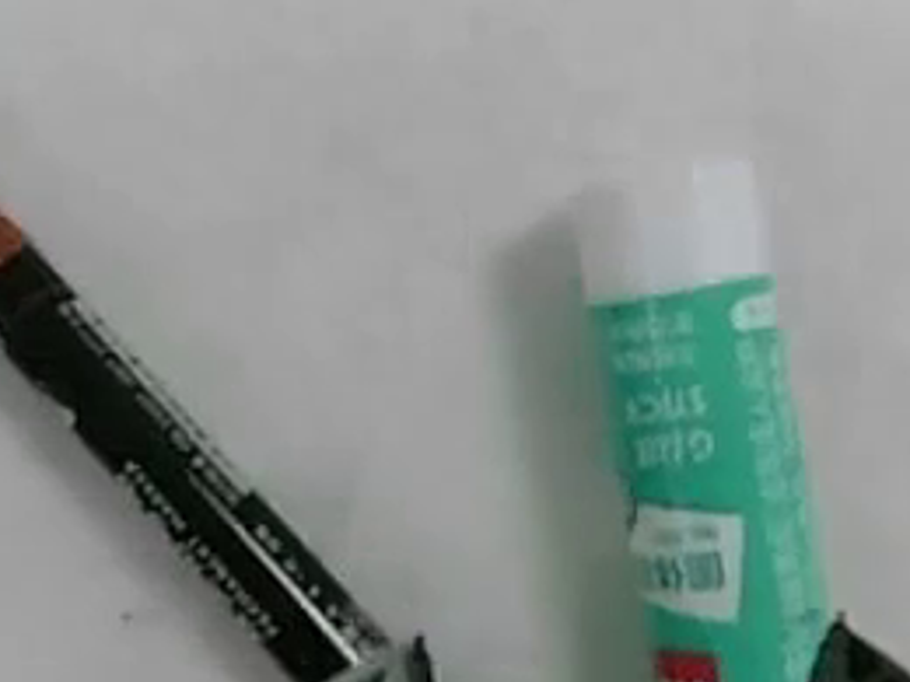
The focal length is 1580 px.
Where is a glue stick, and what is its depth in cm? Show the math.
Location: (677, 271)
Edge pixels: (637, 582), (816, 552)
Span in the image = sqrt((816 - 637)**2 + (582 - 552)**2) = 181 px
Physical span ~ 2.0 cm
Depth = focal length * physical span / span in the image = 1580 * 2.0 / 181 = 17.5 cm
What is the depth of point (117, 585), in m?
0.189
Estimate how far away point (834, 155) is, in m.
0.184
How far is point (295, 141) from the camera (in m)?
0.186
